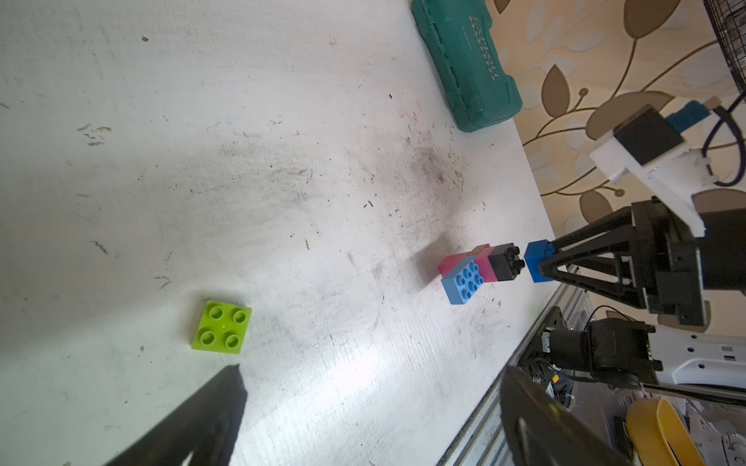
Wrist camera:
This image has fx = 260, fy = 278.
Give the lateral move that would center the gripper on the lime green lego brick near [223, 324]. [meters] 0.108 m to the left
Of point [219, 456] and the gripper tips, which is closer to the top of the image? The gripper tips
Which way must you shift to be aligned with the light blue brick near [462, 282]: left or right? Right
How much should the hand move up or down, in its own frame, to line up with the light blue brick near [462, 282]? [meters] 0.097 m down
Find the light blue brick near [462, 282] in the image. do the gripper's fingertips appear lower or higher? Lower
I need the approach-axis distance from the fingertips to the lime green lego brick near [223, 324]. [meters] Around 0.078 m
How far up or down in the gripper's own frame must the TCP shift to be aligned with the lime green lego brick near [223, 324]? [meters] 0.053 m down
